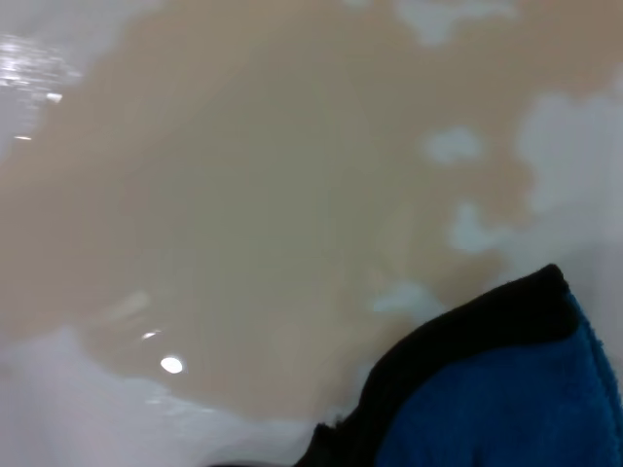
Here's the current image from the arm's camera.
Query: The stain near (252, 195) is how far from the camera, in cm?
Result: around 18.6 centimetres
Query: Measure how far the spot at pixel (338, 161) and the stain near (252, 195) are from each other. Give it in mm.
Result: around 29 millimetres
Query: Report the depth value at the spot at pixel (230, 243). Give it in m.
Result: around 0.184 metres
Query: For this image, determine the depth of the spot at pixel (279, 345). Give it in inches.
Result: around 7.0 inches
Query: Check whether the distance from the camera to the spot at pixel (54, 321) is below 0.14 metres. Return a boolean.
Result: false
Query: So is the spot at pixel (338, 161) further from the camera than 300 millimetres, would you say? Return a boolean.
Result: false
